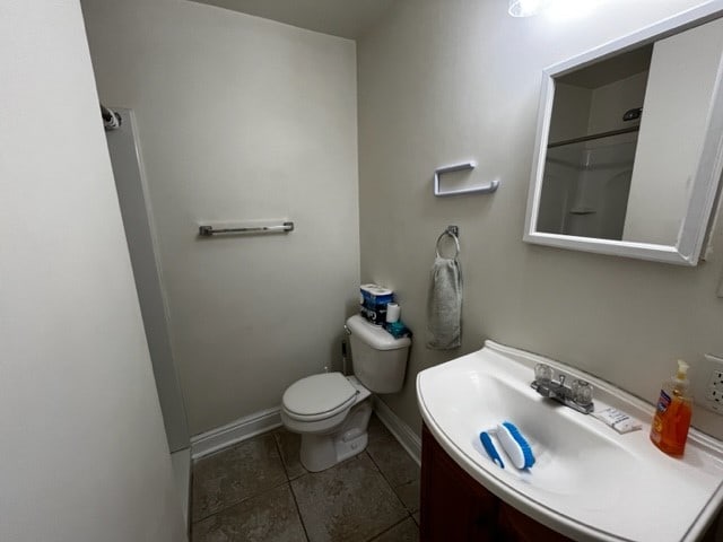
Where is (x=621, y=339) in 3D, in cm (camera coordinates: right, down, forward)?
(70, 19, 81)

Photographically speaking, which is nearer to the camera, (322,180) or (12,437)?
(12,437)

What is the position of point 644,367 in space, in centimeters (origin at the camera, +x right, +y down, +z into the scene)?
(73, 25, 77)

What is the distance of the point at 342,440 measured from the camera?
171 centimetres

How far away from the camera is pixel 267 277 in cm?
174

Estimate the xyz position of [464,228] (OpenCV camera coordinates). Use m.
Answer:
(0.42, -0.17, 1.22)

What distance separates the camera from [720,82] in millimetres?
607

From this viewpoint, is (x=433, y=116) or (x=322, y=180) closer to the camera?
(x=433, y=116)

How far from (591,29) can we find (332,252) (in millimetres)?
1462

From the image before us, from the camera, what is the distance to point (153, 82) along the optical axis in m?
1.33

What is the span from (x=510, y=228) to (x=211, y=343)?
1.60m

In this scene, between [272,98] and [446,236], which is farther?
[272,98]

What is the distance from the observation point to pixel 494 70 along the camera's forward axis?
3.36 feet

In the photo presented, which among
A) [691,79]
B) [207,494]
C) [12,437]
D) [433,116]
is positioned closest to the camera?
[12,437]

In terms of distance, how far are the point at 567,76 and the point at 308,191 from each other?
1.28 metres

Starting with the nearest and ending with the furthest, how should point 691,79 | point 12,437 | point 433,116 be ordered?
point 12,437
point 691,79
point 433,116

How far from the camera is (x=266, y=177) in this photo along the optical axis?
5.34 feet

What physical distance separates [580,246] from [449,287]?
0.50 m

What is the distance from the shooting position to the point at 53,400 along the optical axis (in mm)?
440

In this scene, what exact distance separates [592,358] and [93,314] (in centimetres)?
125

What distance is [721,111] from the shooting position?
60 cm

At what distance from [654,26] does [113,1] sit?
6.09ft

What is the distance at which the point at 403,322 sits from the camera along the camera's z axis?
163cm
